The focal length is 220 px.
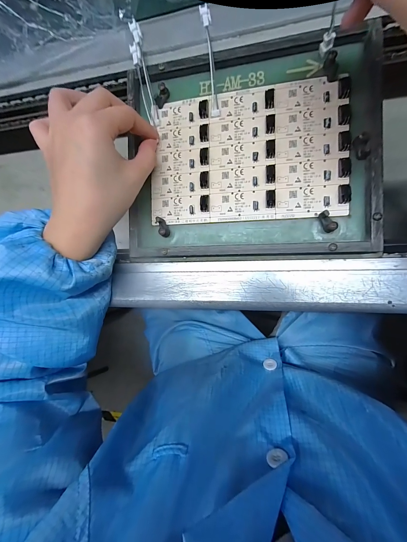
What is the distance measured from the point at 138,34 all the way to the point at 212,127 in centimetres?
12.0

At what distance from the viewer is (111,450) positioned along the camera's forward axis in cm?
22.0

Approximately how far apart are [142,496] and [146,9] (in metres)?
0.468

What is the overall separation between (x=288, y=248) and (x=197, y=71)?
201 millimetres

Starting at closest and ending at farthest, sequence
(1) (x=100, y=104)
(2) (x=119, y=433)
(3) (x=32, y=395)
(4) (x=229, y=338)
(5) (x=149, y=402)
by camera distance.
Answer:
(1) (x=100, y=104) < (3) (x=32, y=395) < (2) (x=119, y=433) < (5) (x=149, y=402) < (4) (x=229, y=338)

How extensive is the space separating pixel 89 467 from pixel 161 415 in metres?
0.090

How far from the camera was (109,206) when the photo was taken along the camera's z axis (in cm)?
19.2

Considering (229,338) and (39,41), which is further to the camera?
(229,338)

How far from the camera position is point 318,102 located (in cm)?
21.0

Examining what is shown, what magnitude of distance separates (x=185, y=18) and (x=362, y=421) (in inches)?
17.18

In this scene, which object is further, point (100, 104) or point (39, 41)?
point (39, 41)

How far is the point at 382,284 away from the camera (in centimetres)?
19.4

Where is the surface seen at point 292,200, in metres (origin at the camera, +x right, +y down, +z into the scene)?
(0.086, -0.068, 0.217)

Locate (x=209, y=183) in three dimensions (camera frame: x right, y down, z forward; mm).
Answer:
(6, -90, 232)

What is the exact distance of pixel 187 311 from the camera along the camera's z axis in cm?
52.1

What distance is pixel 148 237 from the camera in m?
0.246

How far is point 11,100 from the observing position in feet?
0.933

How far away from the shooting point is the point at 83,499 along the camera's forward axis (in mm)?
174

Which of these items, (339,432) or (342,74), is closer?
(342,74)

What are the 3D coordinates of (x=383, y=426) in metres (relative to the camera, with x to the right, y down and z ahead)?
(0.161, 0.139, 0.201)

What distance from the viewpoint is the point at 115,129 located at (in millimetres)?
182

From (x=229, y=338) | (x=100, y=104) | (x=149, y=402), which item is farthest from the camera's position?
(x=229, y=338)

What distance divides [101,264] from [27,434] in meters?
0.173
